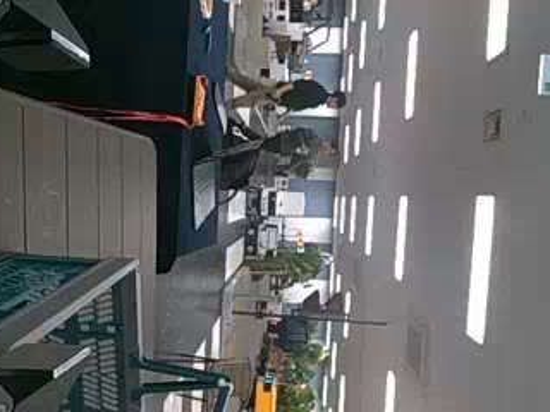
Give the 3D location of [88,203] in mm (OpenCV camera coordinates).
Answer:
(-307, -4, 609)

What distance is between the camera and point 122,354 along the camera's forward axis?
1.457 ft

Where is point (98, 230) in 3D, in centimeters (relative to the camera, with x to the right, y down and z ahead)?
(-30.4, 4.3, 63.9)

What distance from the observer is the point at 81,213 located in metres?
0.592

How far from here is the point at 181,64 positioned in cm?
111.6

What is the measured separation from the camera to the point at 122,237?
72.5cm

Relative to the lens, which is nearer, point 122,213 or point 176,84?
point 122,213

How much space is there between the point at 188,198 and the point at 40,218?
69.2cm

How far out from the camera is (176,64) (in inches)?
43.96

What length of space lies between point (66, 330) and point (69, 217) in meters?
0.188

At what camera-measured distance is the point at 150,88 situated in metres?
1.118

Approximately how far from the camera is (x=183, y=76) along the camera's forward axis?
1117mm

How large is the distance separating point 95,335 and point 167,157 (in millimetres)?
730

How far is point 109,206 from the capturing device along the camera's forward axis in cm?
67.2

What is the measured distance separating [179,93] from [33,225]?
2.387 feet
